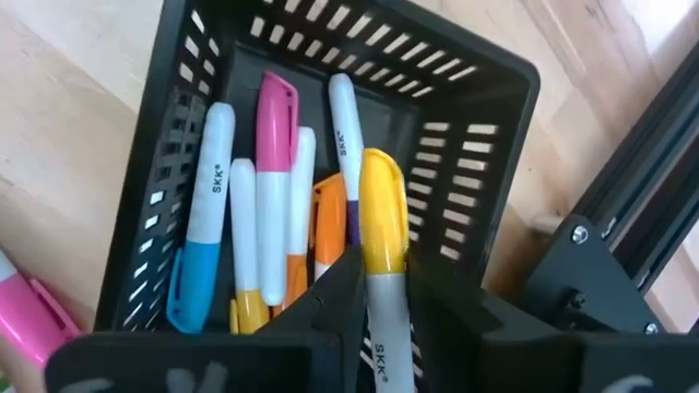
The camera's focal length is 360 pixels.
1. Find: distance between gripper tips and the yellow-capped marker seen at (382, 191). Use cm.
2 centimeters in a straight line.
